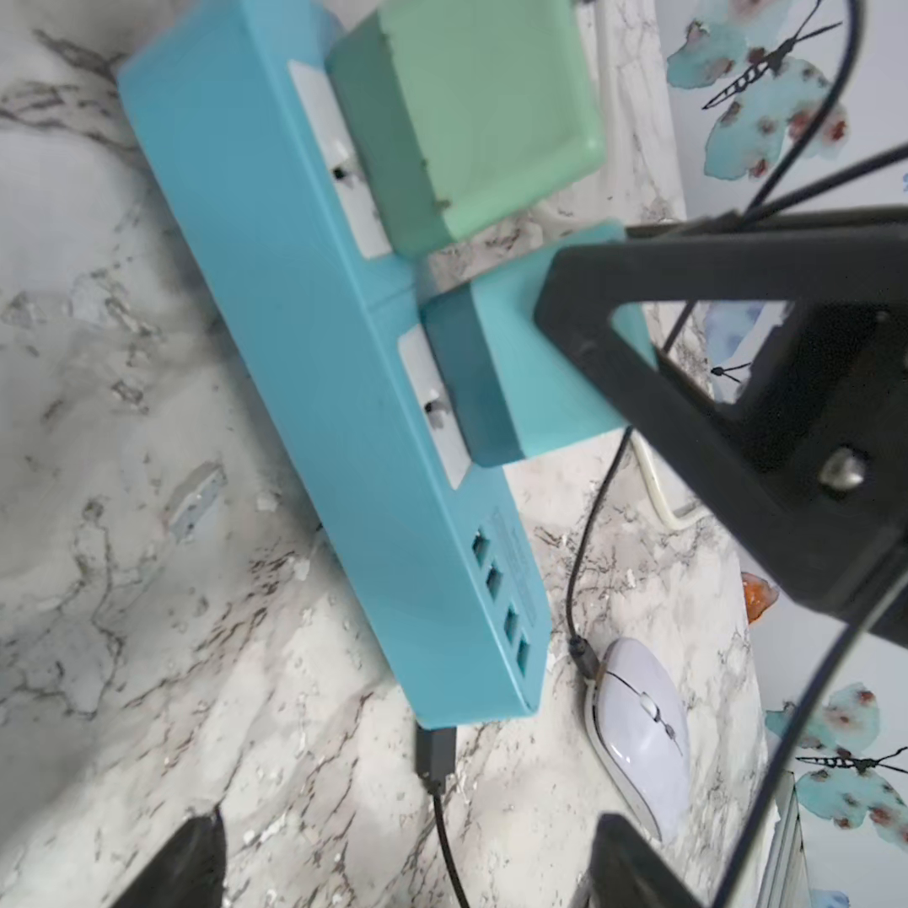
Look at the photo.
With one ping from a sonar on the camera, would it pick up the echo off the white wireless mouse at (x=641, y=738) before the one off the blue power strip at (x=308, y=351)?
a: no
b: yes
a
Tracing a straight line with your finger from the blue power strip at (x=308, y=351) toward the white wireless mouse at (x=641, y=738), do you move right or left?
a: right
b: left
a
Suppose the photo is turned upside down. Does the blue power strip at (x=308, y=351) end up nearer the bottom than the white wireless mouse at (x=641, y=738)?
a: yes
b: no
a
Turn the picture a quarter turn counterclockwise: would the white wireless mouse at (x=641, y=738) be above or below the blue power strip at (x=308, y=351)?
a: above
b: below
a
Moving straight at a fixed speed, which of the blue power strip at (x=308, y=351) or the white wireless mouse at (x=641, y=738) would take the camera more seconds to touch?
a: the white wireless mouse
b: the blue power strip
a
